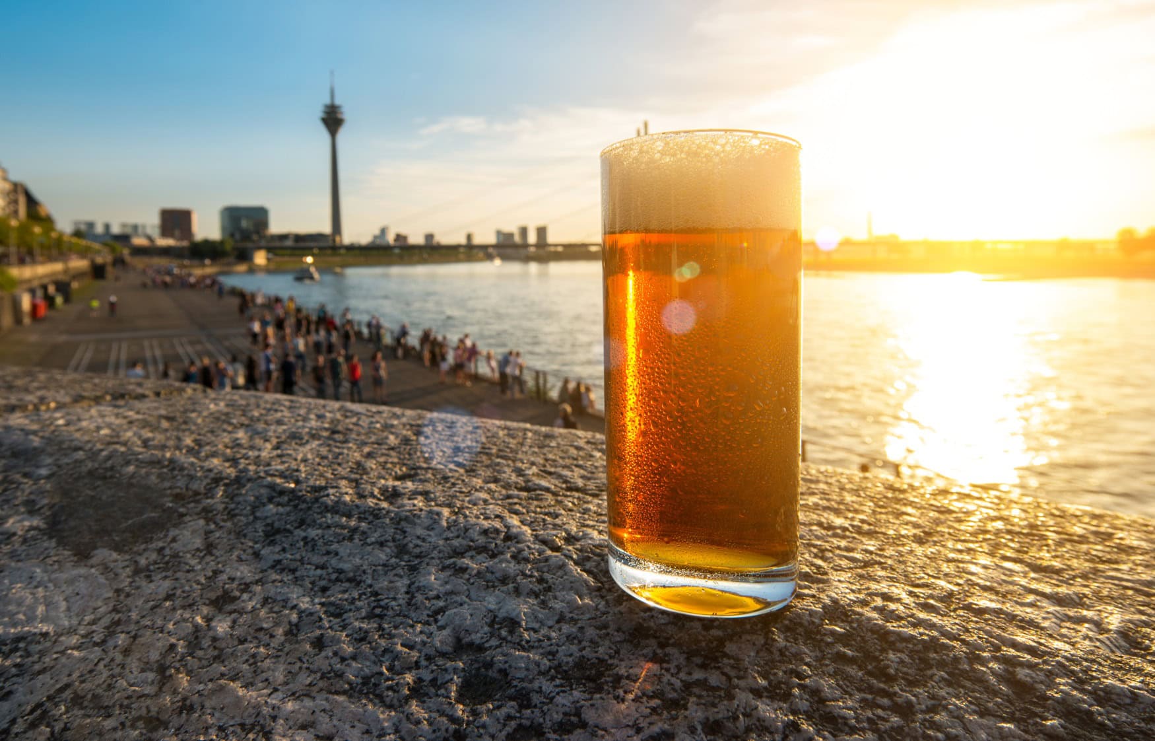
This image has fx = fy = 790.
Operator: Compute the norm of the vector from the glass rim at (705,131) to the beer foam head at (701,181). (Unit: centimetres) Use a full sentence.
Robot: As the crow flies, the glass rim at (705,131) to the beer foam head at (701,181) is 1.6cm.
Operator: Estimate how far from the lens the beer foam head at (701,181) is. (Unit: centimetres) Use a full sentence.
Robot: The beer foam head at (701,181) has a depth from the camera of 24.1cm.
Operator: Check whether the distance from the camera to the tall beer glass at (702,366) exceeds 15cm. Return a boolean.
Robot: True
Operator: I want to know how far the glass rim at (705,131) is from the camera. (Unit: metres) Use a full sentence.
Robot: The glass rim at (705,131) appears at a camera distance of 0.242m.
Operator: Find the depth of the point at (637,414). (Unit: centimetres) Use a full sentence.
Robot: Looking through the camera, the point at (637,414) is about 24.1cm away.
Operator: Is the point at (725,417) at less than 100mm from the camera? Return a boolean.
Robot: False
